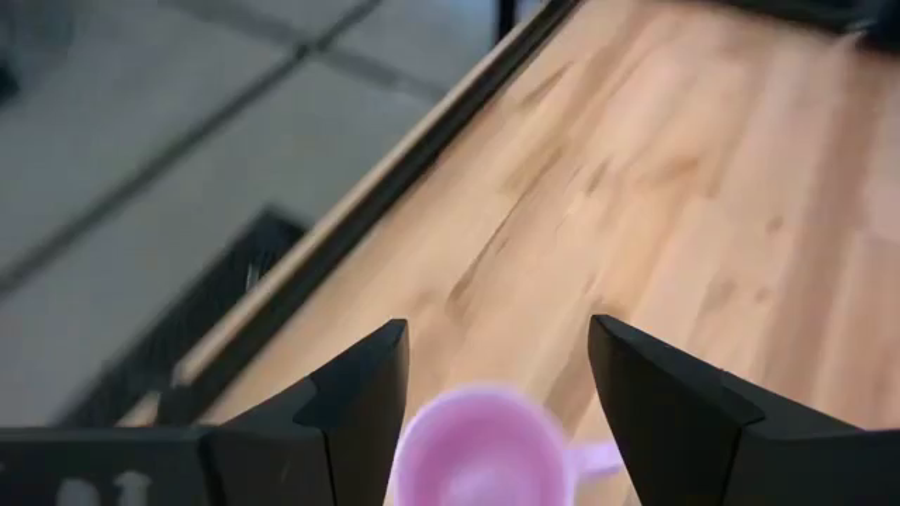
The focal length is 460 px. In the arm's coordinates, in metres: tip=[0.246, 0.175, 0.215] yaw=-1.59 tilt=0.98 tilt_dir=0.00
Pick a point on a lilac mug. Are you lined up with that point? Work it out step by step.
Lilac mug: at (485, 454)
Going straight down, the gripper lands at: (484, 485)
Error right in the picture ≈ 0.002 m
Error up in the picture ≈ 0.015 m
Picture right, in the arm's axes = (cos(yaw), sin(yaw)) = (cos(-1.59), sin(-1.59)) = (-0.019, -1.000)
Picture up, in the arm's axes = (-sin(yaw), cos(yaw)) = (1.000, -0.019)
Move = error right * picture right + error up * picture up = 0.002 * (-0.019, -1.000) + 0.015 * (1.000, -0.019) = (0.015, -0.002) m
Goal = tip + move = (0.246, 0.175) + (0.015, -0.002) = (0.261, 0.173) m
Distance to move = sqrt(0.015^2 + (-0.002)^2) = 0.015 m
Lined up (within 0.02 m)? 0.015 < 0.02, so yes
